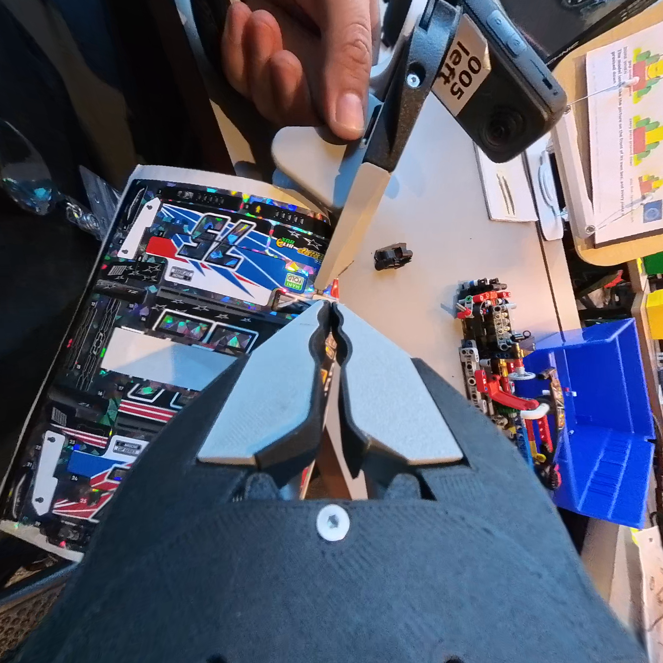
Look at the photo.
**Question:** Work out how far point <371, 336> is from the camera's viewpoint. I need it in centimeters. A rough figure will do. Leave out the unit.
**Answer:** 11

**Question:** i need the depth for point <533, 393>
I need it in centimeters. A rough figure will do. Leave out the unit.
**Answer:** 36

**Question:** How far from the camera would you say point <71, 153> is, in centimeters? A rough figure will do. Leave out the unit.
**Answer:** 15

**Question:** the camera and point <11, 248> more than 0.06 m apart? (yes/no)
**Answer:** yes

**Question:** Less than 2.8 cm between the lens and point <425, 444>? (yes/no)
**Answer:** no

